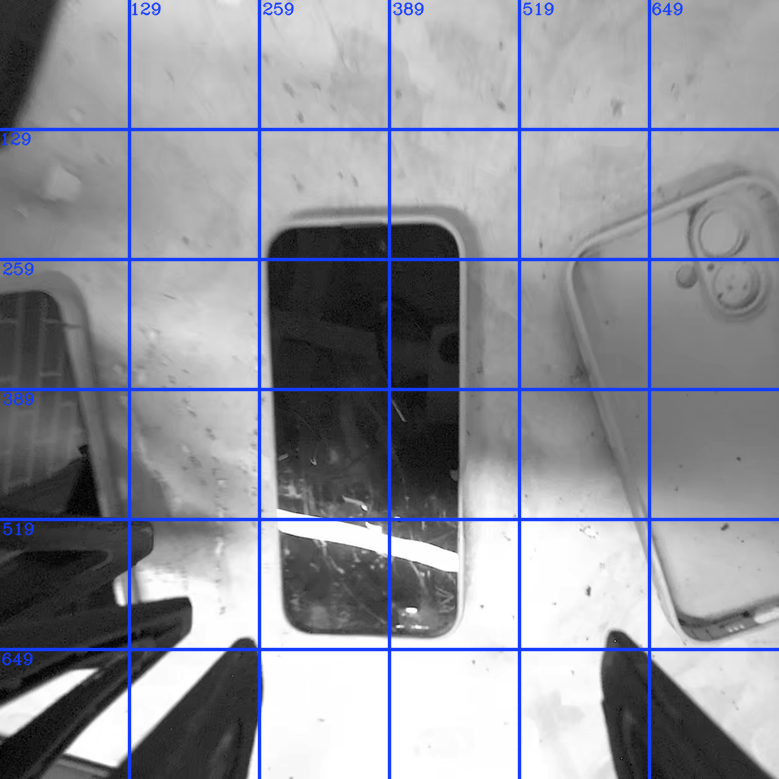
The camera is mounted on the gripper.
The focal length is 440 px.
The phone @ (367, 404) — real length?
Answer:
15.6 centimeters
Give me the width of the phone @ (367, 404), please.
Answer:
7.6 centimeters
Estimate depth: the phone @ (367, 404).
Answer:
16.7 centimeters
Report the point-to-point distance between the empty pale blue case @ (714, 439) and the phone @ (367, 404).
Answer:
13.2 centimeters
